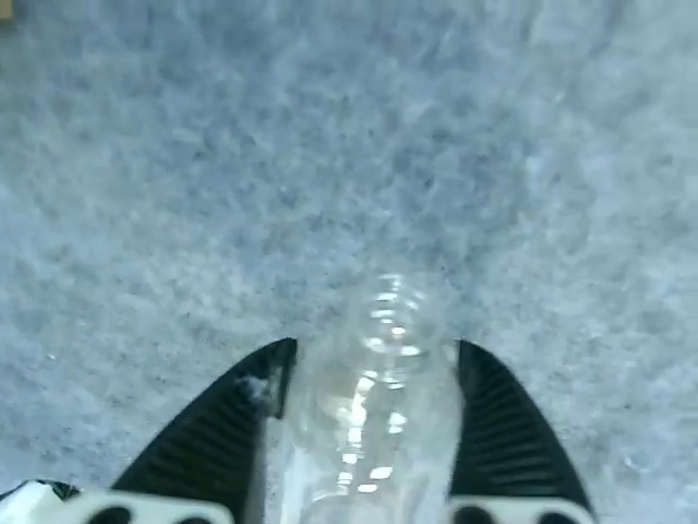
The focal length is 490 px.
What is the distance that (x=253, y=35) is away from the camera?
93mm

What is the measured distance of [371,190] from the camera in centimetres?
10.6

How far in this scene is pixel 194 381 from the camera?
156 millimetres

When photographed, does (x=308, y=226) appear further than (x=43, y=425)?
No

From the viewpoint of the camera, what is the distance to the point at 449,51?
3.49 inches

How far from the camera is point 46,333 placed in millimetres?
157

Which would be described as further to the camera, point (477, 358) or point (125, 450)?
point (125, 450)

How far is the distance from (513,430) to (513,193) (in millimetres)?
46

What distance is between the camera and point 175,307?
13.9 cm

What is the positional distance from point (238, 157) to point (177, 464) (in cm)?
6.2

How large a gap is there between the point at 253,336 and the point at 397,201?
0.06 m

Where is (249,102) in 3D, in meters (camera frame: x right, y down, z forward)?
(-0.023, -0.033, 0.101)

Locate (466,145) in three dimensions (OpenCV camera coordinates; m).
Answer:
(0.021, -0.023, 0.097)

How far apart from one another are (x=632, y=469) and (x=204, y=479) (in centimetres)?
11.9

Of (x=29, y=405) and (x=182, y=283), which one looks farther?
(x=29, y=405)

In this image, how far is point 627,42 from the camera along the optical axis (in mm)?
83

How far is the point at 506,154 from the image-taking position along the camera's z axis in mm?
97
